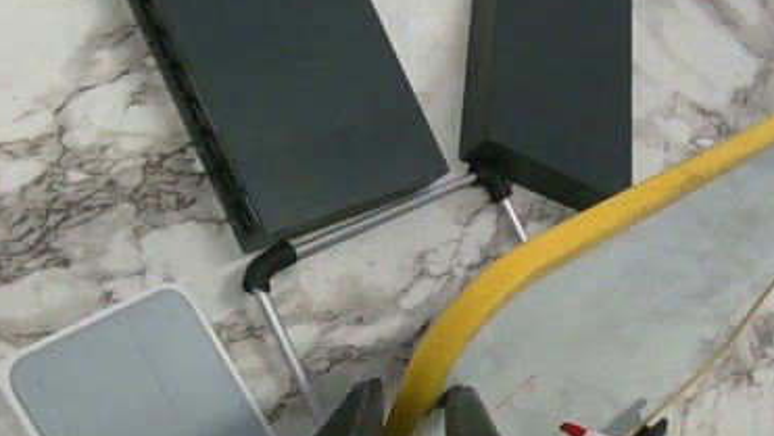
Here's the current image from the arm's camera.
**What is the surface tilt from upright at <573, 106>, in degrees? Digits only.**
89

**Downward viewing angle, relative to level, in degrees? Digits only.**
53

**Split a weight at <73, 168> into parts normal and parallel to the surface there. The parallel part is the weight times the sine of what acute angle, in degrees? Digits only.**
0

